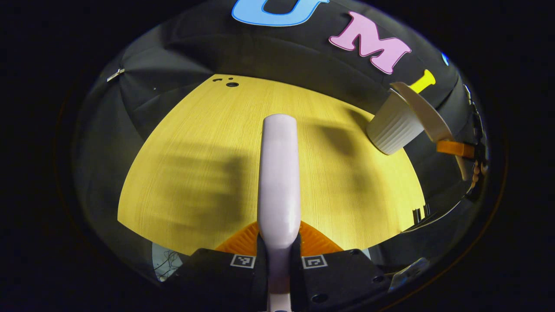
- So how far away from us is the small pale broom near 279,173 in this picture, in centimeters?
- 11.6 centimeters.
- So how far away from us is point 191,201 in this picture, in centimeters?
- 20.6 centimeters.
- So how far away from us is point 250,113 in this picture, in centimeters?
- 38.0 centimeters.
